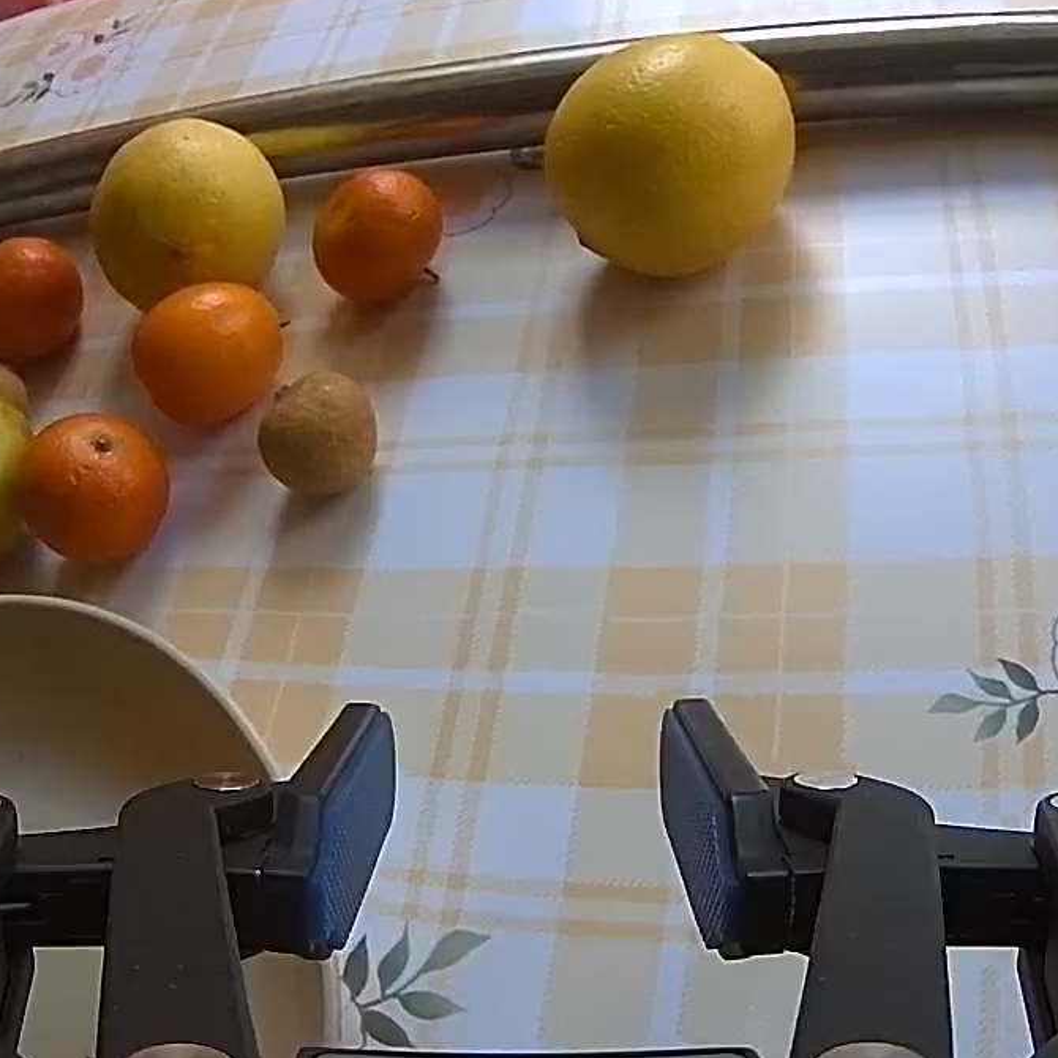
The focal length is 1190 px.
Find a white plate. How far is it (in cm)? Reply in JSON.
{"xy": [59, 705], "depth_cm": 24.7}
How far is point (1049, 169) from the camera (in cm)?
28.1
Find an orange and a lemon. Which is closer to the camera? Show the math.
Orange: pixel (207, 349), depth ≈ 28.5 cm
Lemon: pixel (673, 135), depth ≈ 25.9 cm
Compare the depths: 25.9 < 28.5
Closer to the camera: lemon
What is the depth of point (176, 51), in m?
0.449
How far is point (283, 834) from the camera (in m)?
0.097
